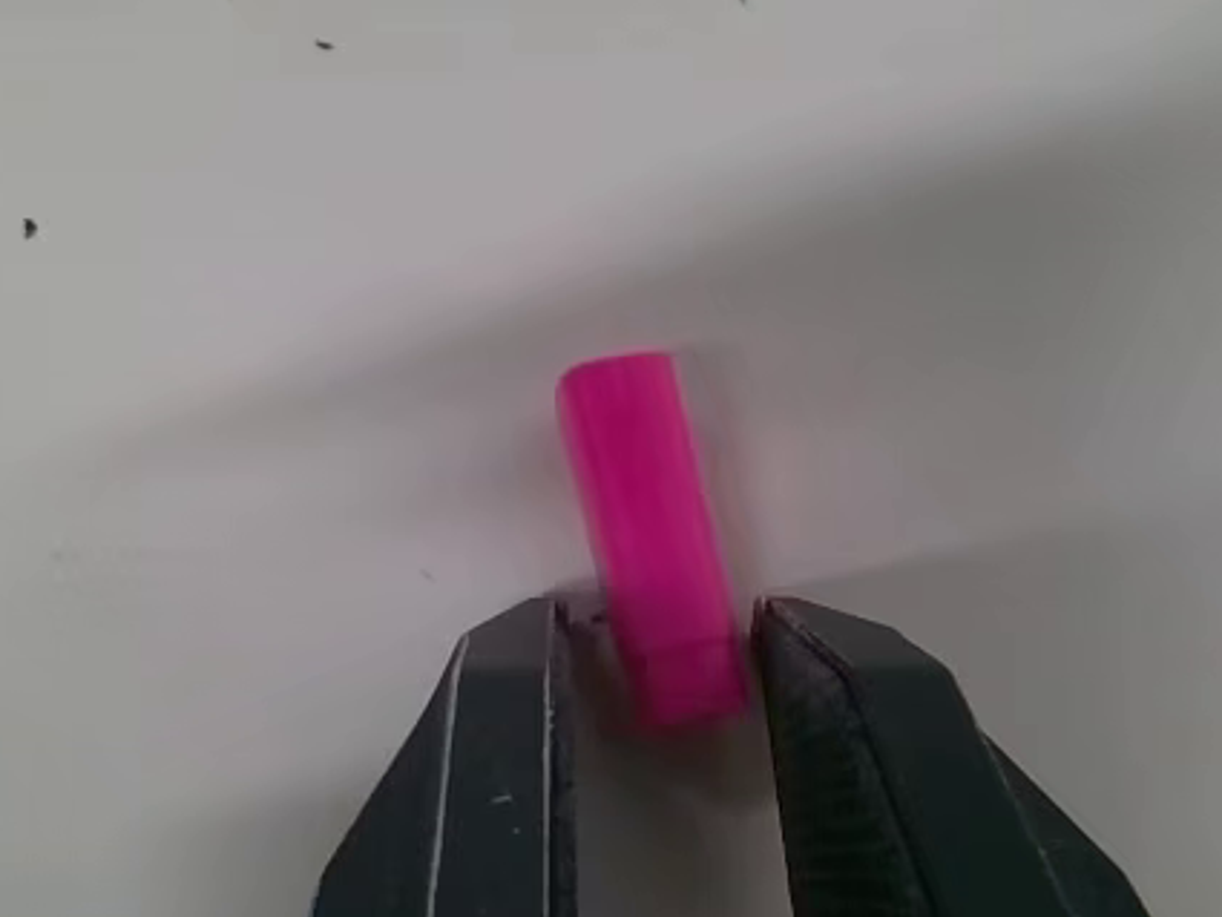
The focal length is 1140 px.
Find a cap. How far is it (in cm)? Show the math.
Pixel: (639, 515)
Endpoints: (608, 358), (701, 723)
Size in pixels = sqrt((701 - 608)**2 + (723 - 358)**2) = 377 px
Actual size ~ 3.0 cm
Depth = focal length * actual size / size in pixels = 1140 * 3.0 / 377 = 9.1 cm
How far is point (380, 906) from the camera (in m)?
0.064
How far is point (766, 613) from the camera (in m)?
0.091
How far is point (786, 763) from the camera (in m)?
0.086
